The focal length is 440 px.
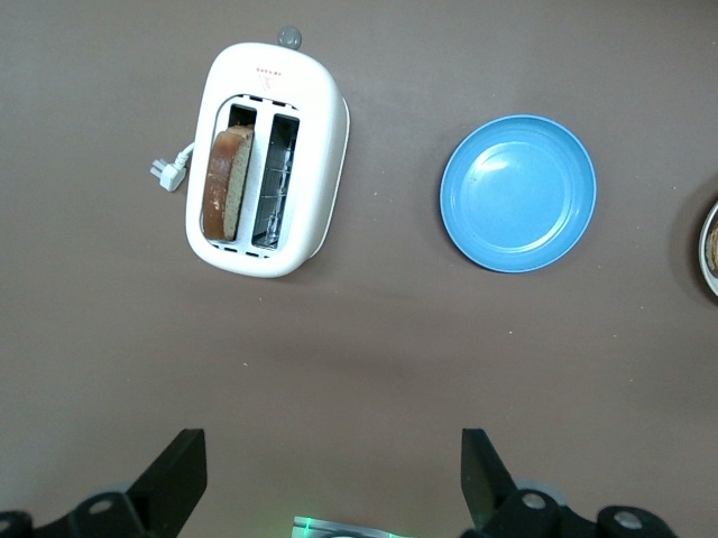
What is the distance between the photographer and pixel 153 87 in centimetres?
55.5

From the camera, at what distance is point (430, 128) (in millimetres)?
558

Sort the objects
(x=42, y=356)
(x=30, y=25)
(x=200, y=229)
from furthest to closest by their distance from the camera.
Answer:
1. (x=42, y=356)
2. (x=30, y=25)
3. (x=200, y=229)

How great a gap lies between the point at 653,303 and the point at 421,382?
0.34 meters

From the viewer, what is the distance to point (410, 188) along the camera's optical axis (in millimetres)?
573

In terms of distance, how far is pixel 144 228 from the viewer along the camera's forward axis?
58.9cm

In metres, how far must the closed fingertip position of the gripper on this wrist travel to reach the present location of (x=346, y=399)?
0.48

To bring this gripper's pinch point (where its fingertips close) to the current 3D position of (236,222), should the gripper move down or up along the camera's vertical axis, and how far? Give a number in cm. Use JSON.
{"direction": "up", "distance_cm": 11.2}

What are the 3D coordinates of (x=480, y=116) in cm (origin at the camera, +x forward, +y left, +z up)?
(55.4, -15.1, 20.2)

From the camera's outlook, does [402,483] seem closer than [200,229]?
No

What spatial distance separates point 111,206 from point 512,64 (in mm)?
557

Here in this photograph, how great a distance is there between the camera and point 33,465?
663 millimetres

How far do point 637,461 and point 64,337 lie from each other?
0.86m

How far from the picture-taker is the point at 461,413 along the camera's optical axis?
0.63 metres

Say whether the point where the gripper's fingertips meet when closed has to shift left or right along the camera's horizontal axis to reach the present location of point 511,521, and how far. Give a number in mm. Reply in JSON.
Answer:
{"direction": "right", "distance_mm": 44}

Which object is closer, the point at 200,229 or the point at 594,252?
the point at 200,229

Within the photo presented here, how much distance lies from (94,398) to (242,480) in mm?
252

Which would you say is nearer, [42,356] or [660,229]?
[660,229]

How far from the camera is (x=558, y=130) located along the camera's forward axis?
53.6cm

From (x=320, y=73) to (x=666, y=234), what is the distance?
0.50 meters

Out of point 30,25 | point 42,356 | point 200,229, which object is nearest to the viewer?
point 200,229

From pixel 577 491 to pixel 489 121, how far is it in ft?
1.83

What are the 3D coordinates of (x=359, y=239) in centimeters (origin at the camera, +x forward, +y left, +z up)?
(58.7, 0.4, 4.6)

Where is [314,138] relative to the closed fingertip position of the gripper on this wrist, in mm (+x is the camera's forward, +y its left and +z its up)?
(244, 35, 190)

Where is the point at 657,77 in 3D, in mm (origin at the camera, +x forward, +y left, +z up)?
(542, -371, 247)

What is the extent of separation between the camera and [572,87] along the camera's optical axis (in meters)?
0.55

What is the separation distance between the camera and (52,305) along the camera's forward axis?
2.009 feet
